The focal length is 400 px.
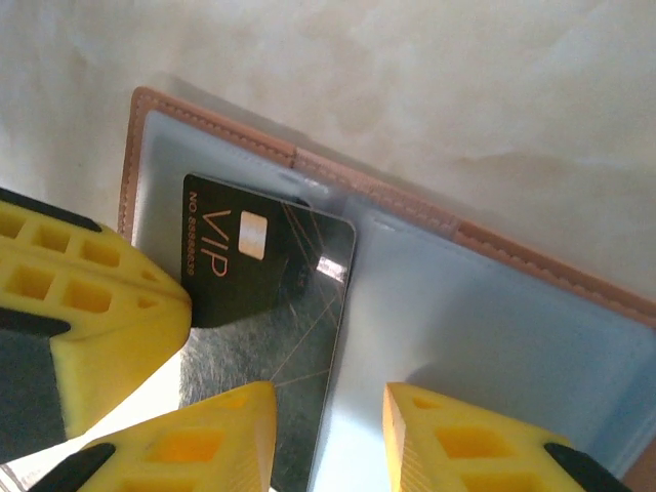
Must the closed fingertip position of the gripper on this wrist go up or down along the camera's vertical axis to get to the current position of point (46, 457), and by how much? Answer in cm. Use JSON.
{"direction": "down", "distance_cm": 7.5}

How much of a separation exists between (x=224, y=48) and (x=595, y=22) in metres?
0.09

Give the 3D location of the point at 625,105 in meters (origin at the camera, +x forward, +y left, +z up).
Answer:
(0.070, -0.052, 0.026)

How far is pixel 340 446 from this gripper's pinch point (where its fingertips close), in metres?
0.03

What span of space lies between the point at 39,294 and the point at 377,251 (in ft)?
0.27

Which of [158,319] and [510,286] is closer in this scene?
[510,286]

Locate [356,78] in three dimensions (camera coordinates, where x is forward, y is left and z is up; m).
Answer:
(0.094, -0.007, 0.040)

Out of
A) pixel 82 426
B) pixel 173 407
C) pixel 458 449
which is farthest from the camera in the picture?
pixel 173 407

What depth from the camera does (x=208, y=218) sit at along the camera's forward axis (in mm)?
113

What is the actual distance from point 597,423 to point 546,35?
0.248 feet

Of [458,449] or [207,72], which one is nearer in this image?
[458,449]

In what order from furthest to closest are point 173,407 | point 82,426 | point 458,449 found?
1. point 173,407
2. point 82,426
3. point 458,449

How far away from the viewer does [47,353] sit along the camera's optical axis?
0.08 metres

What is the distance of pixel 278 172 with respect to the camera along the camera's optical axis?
106 millimetres

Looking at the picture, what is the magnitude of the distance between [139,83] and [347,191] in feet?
0.27

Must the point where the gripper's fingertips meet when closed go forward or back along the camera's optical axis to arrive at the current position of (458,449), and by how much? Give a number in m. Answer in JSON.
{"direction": "back", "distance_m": 0.021}

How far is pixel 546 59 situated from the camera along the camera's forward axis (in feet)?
0.25

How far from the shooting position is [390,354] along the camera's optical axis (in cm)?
9.9

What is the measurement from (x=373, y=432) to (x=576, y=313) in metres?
0.06

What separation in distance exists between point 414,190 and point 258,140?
45 mm

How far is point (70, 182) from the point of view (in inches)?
6.25

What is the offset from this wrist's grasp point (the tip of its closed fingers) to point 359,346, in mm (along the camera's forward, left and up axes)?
(10, -7, 11)

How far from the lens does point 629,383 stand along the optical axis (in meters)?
0.07

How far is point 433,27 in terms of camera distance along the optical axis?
0.275ft

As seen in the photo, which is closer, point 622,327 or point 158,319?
point 622,327

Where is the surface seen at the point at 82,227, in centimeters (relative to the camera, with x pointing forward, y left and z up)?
(11.5, 7.1, 0.7)

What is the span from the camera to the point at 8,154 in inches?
7.04
